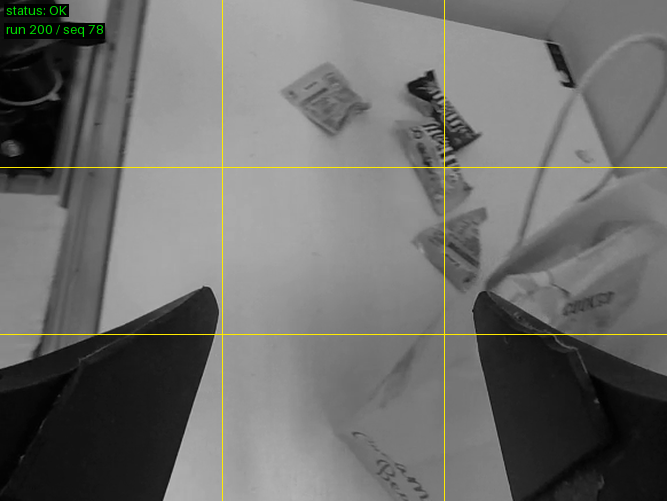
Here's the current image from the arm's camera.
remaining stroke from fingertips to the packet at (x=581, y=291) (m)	0.074
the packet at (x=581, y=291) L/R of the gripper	right
